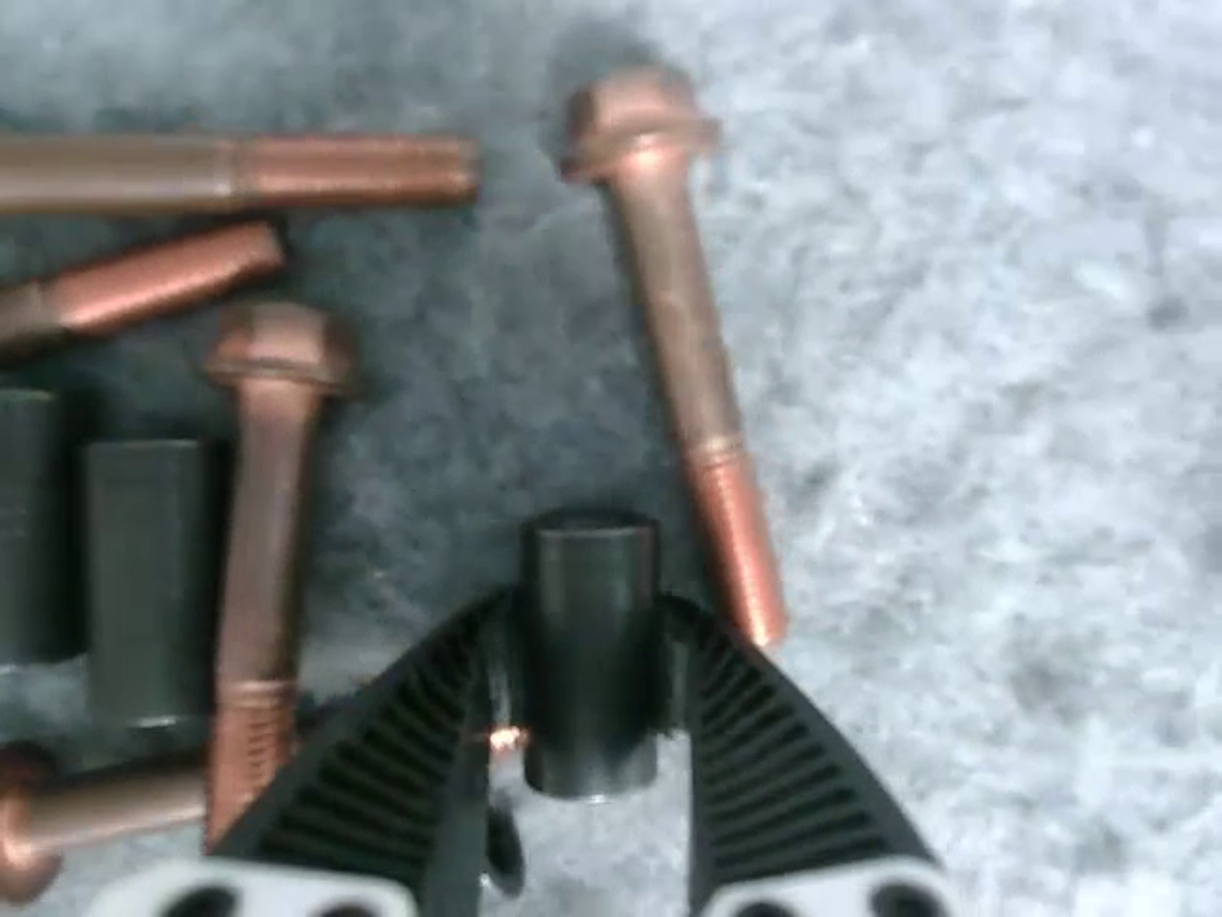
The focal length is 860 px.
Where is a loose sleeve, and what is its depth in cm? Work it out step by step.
Location: (138, 575)
Opposite edges: (151, 440), (151, 725)
Span in the image = 725 - 440 = 285 px
Actual span ≈ 3.5 cm
Distance from the camera = focal length * actual span / span in the image = 860 * 3.5 / 285 = 10.6 cm
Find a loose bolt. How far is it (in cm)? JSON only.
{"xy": [676, 344], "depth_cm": 10.5}
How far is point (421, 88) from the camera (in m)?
0.109
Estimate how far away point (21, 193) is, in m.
0.101
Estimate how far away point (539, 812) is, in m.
0.121
